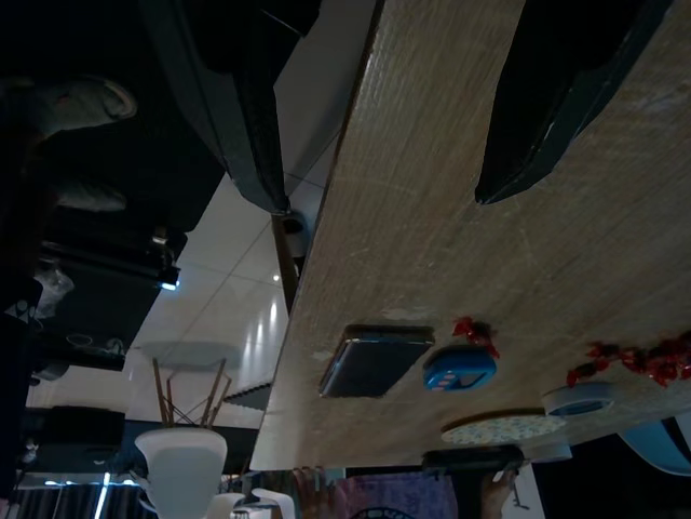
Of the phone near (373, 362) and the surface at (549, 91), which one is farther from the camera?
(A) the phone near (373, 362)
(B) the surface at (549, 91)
(A) the phone near (373, 362)
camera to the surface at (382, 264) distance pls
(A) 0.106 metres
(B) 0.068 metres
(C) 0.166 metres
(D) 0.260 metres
(D) 0.260 metres
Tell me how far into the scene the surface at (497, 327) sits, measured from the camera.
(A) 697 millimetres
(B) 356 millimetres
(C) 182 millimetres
(B) 356 millimetres
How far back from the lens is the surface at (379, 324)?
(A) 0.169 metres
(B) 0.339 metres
(B) 0.339 metres
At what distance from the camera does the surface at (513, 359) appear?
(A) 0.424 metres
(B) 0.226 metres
(A) 0.424 metres
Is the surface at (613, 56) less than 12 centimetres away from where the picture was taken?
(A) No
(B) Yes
(B) Yes
